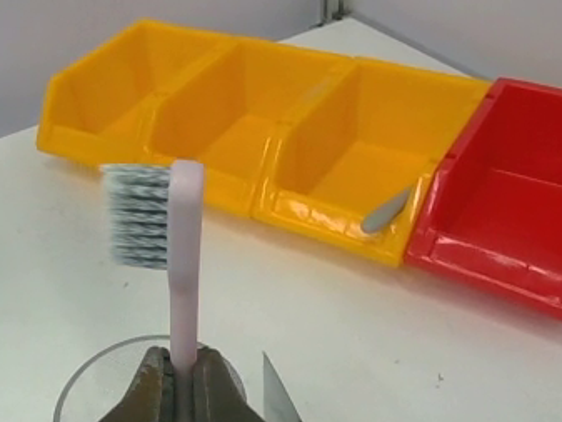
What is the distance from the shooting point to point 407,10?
82.2 cm

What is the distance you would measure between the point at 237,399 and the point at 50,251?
0.456m

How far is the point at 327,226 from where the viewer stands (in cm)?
47.9

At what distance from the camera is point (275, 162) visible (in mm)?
499

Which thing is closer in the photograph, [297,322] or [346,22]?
[297,322]

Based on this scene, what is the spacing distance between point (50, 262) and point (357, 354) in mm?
257

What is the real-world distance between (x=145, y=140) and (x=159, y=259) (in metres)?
0.446

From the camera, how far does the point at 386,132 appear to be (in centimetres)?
60.8

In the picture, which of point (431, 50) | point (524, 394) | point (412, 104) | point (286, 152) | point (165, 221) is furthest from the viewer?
point (431, 50)

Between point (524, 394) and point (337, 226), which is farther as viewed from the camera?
point (337, 226)

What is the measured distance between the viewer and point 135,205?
109 mm

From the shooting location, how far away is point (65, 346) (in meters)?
0.440

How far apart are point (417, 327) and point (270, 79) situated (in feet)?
0.965

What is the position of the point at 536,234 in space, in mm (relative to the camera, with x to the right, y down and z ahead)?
(189, 19, 513)

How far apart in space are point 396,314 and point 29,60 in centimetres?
51.5

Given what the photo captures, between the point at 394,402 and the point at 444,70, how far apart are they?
17.19 inches

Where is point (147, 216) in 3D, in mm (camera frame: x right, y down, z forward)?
(-23, 1, 110)

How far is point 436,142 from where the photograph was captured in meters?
0.589

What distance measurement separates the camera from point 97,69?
0.632m

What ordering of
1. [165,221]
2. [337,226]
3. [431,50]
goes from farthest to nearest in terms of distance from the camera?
1. [431,50]
2. [337,226]
3. [165,221]

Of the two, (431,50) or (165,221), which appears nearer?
(165,221)

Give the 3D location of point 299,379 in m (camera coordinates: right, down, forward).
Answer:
(0.012, 0.109, 0.415)

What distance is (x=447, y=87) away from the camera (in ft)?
1.828
